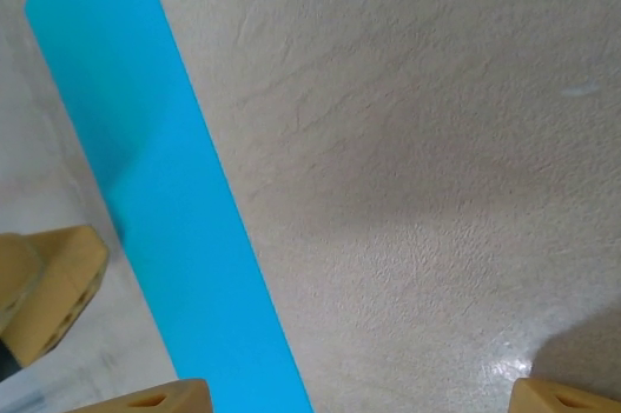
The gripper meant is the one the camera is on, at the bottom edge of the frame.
Could you tell me how far to the left or right the teal paper @ [94, 12] is from the fingers?
Answer: left 9.4 cm
Report the teal paper @ [94, 12]'s offset above or below the gripper's aim line in the gripper frame.
Answer: up 6.9 cm
How far is the teal paper @ [94, 12] beyond where the jaws currently end, along the gripper axis?
Answer: 10.9 cm
